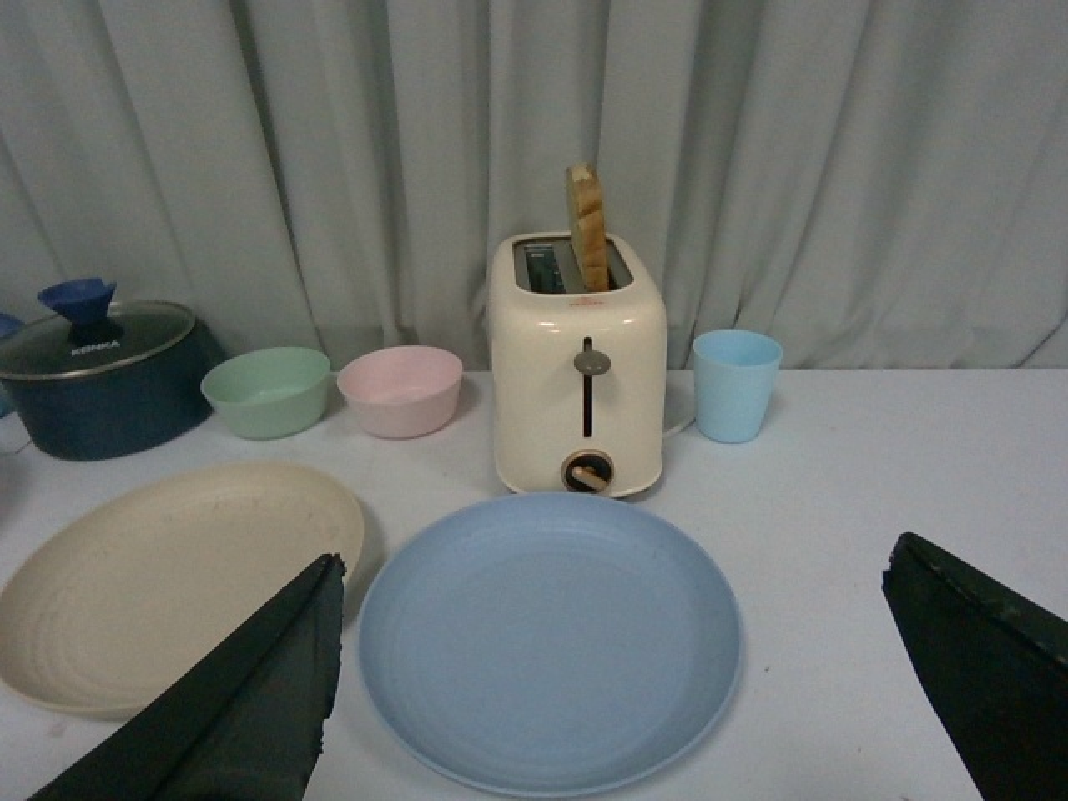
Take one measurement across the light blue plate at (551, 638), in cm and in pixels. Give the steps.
Actual span ≈ 21.8 cm
Opposite edges: (357, 644), (740, 644)
Apparent span = 740 − 357 = 383 px
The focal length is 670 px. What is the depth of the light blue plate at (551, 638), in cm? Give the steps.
Distance = focal length × actual span / apparent span = 670 × 21.8 / 383 = 38.1 cm
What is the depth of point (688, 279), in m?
0.65
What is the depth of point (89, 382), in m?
0.56
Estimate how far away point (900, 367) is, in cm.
70.4
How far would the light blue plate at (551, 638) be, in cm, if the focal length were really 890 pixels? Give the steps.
Distance = focal length × actual span / apparent span = 890 × 21.8 / 383 = 50.7 cm
